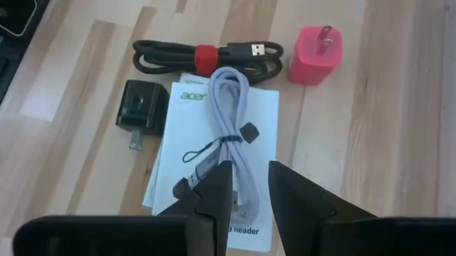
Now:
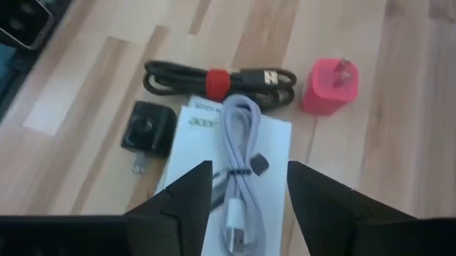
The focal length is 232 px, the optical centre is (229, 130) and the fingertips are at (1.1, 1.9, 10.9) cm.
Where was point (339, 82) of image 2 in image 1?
[323, 48]
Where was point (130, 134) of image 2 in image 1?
[124, 112]
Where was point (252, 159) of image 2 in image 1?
[242, 128]
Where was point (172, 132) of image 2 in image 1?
[164, 108]
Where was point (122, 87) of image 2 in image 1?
[114, 69]
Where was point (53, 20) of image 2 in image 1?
[39, 6]
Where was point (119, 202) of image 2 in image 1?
[119, 179]
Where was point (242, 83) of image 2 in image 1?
[230, 57]
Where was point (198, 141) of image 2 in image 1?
[190, 115]
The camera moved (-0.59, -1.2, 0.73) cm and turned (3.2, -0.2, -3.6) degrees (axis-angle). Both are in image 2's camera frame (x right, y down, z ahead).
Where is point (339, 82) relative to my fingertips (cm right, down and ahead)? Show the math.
In image 1: (323, 48)
Lens distortion: small
With the camera's turn undone = (323, 48) rotated by (-3.2, 0.2, 3.6) degrees = (327, 68)
Shift in y = 68 - 82 = -14 px
Pixels from centre = 68 - 130 = -62 px
Depth = (focal length * move down - pixels from centre * move ahead) / shift = (232 * (-1.2) - (-62) * 0.73) / (-14) = (-278.4 - (-45.26)) / (-14) = -233.14 / (-14) = 16.7 cm
Right of the camera = (x - centre x) * depth / focal length = (339 - 229) * 16.7 / 232 = 7.9 cm
Down from the camera = (y - centre y) * depth / focal length = (82 - 130) * 16.7 / 232 = -3.5 cm
From the fingertips = (right, down, depth) - fingertips = (7.9, -3.5, 16.7) - (1.1, 1.9, 10.9) = (6.8, -5.4, 5.8) cm
Between the fingers? no
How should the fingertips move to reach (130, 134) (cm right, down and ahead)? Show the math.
In image 1: (124, 112)
Lens distortion: small
With the camera's turn undone = (124, 112) rotated by (-3.2, 0.2, 3.6) degrees = (126, 119)
Shift in y = 119 - 134 = -15 px
Pixels from centre = 119 - 130 = -11 px
Depth = (focal length * move down - pixels from centre * move ahead) / shift = (232 * (-1.2) - (-11) * 0.73) / (-15) = (-278.4 - (-8.03)) / (-15) = -270.37 / (-15) = 18.0 cm
Right of the camera = (x - centre x) * depth / focal length = (130 - 229) * 18.0 / 232 = -7.7 cm
Down from the camera = (y - centre y) * depth / focal length = (134 - 130) * 18.0 / 232 = 0.3 cm
From the fingertips = (right, down, depth) - fingertips = (-7.7, 0.3, 18.0) - (1.1, 1.9, 10.9) = (-8.8, -1.6, 7.1) cm
Between the fingers? no
